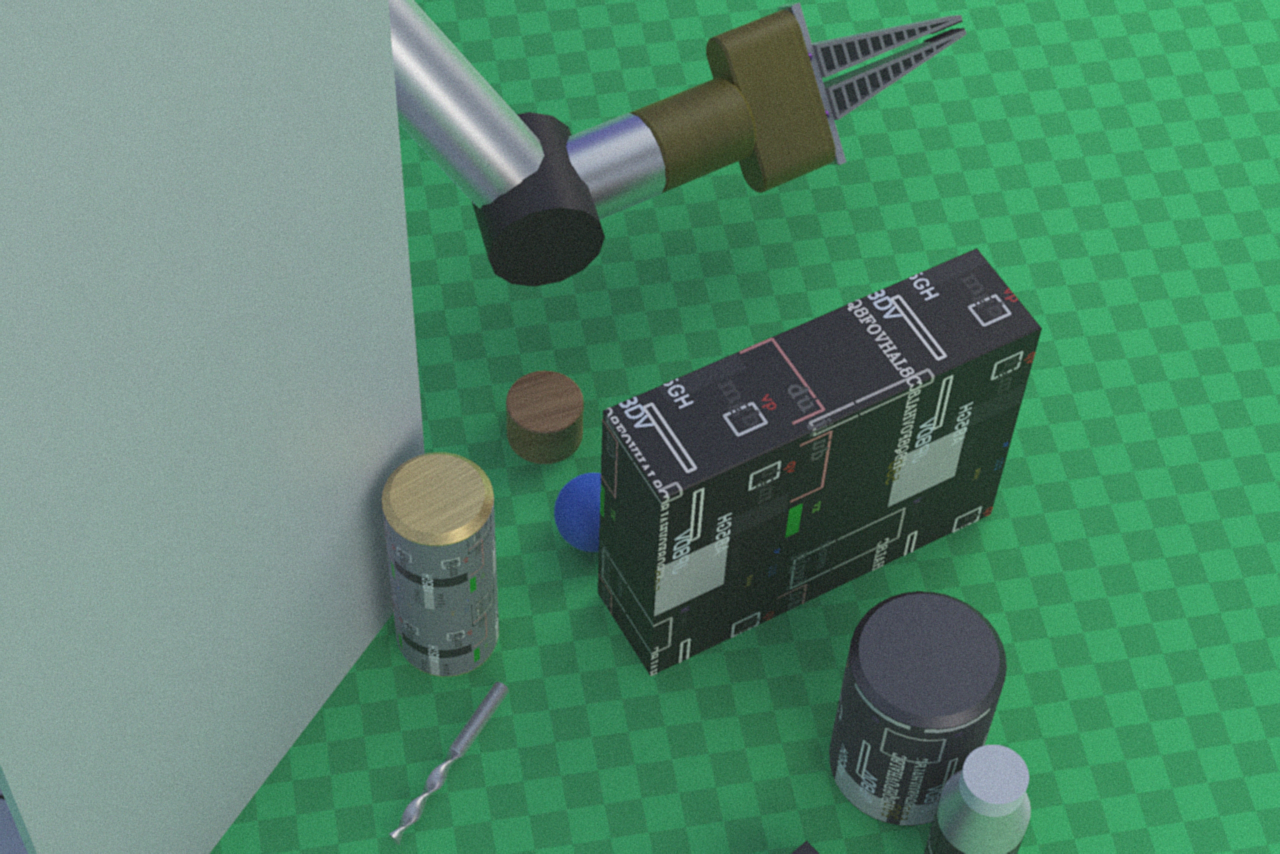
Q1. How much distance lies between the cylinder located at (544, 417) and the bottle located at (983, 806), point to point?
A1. The distance is about 0.341m.

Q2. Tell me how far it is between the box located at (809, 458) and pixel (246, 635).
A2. Around 0.277m.

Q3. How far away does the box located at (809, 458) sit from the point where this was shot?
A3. Approximately 1.134m.

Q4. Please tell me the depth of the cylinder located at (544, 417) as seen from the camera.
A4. It's about 1.281m away.

